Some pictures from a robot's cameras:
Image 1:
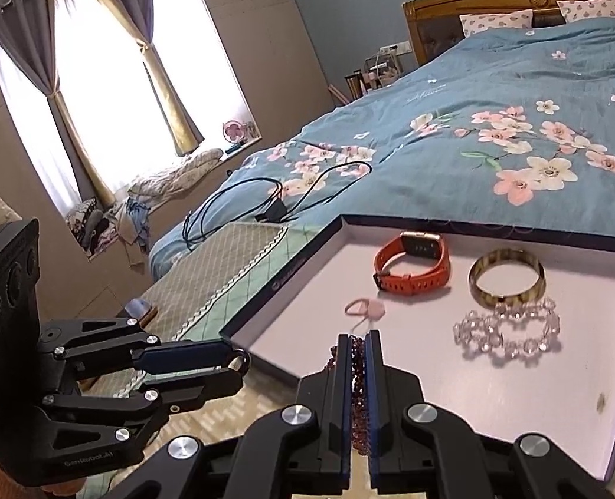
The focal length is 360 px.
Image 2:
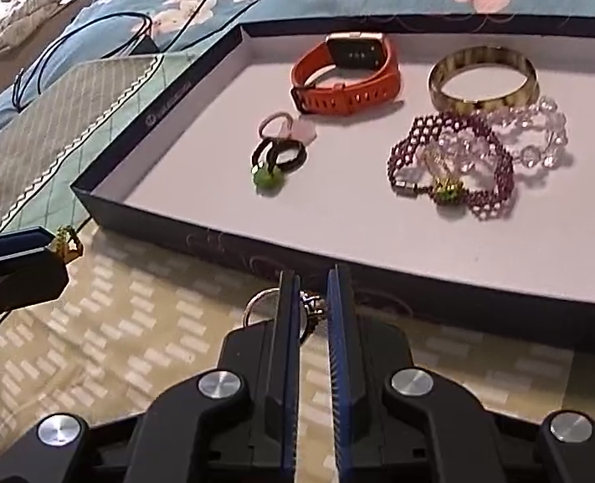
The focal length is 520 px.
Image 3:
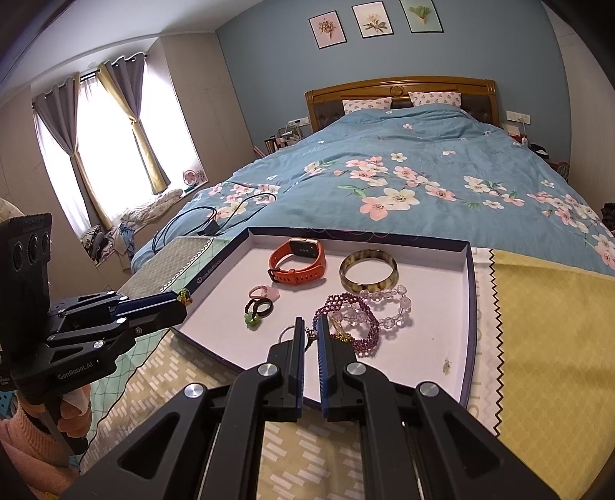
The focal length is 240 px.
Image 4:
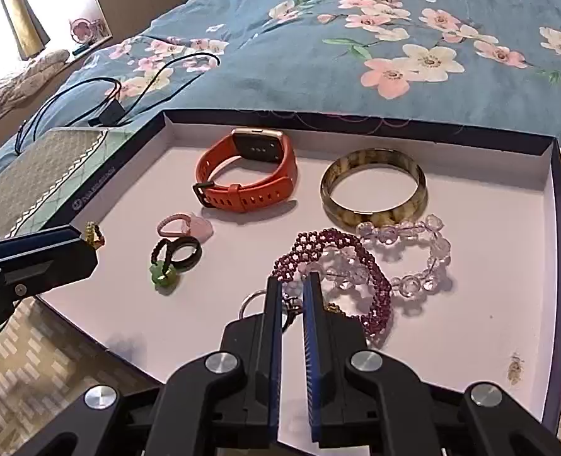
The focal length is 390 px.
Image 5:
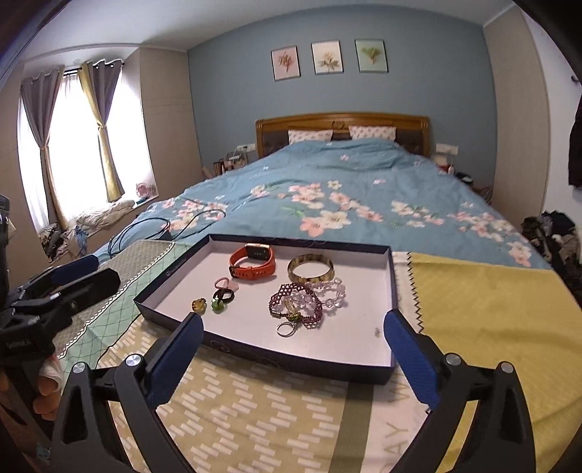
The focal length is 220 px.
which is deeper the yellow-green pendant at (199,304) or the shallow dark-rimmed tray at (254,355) yellow-green pendant
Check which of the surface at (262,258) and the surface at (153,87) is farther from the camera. surface at (153,87)
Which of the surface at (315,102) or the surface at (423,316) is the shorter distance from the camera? surface at (423,316)
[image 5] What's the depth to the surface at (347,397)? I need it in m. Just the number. 0.152
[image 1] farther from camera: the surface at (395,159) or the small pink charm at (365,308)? surface at (395,159)
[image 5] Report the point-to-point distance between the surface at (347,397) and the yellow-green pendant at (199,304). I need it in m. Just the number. 0.198
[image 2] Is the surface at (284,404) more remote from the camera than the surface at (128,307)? No
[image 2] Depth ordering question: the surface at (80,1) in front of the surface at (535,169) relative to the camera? No
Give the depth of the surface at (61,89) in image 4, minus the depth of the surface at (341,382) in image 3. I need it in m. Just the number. 0.844
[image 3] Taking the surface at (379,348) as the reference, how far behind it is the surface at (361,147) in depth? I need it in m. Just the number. 0.675
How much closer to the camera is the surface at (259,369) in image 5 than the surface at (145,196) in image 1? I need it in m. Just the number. 1.953
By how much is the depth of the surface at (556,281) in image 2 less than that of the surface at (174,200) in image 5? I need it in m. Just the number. 0.892
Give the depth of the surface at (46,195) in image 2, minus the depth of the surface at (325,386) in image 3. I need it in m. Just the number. 0.269
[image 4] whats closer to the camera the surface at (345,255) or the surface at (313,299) surface at (313,299)
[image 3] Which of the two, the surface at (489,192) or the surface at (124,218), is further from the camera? surface at (124,218)
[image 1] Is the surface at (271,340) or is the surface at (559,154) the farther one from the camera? surface at (559,154)
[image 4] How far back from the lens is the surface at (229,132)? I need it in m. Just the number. 0.291
